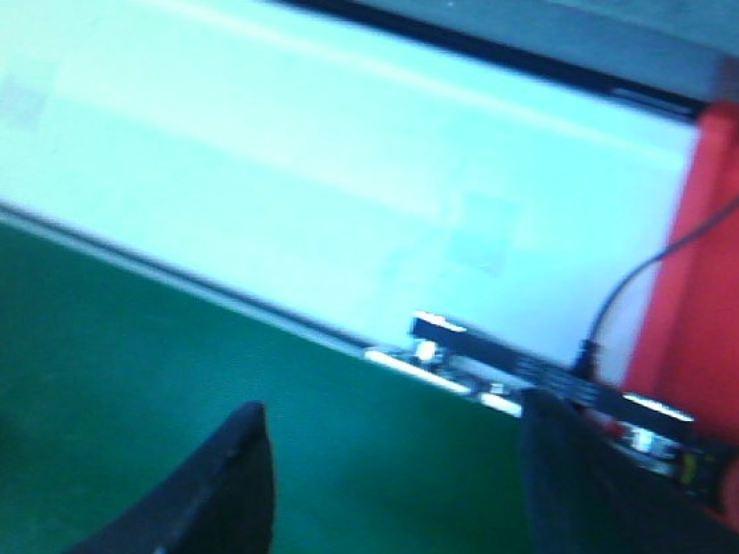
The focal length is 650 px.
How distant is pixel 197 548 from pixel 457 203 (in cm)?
28.5

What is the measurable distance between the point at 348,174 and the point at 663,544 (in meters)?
0.303

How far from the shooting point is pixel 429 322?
0.976ft

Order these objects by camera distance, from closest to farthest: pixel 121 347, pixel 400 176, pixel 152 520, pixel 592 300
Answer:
pixel 152 520
pixel 121 347
pixel 592 300
pixel 400 176

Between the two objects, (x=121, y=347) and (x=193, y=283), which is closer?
(x=121, y=347)

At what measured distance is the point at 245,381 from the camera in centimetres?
28.2

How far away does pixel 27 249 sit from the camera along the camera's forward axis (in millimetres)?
302

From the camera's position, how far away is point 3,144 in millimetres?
389

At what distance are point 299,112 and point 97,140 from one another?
0.118 metres

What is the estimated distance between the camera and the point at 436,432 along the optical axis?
0.267 m

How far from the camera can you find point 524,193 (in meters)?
0.341

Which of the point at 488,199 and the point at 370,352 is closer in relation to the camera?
the point at 370,352

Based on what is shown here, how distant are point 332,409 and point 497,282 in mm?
116

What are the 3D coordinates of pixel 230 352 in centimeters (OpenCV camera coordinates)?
(-6.0, 3.2, 28.4)

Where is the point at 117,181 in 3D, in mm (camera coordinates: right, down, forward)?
(-142, -54, 375)

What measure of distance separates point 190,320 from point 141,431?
51 millimetres

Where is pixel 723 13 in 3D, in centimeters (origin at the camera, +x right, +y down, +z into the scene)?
(13.3, -9.9, 24.3)

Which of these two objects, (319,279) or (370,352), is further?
(319,279)

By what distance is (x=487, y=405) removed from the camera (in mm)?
264

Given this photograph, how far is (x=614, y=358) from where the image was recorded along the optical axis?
31.9cm

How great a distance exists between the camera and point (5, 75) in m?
0.394

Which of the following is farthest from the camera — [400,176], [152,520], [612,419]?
[400,176]

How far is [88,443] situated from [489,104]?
0.837 feet
